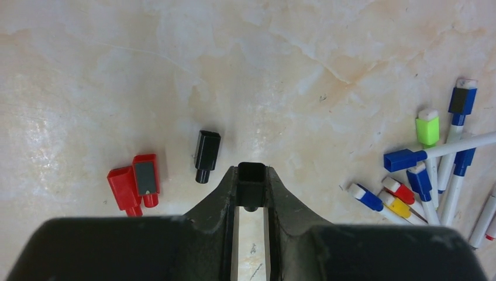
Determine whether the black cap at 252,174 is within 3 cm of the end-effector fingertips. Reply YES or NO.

YES

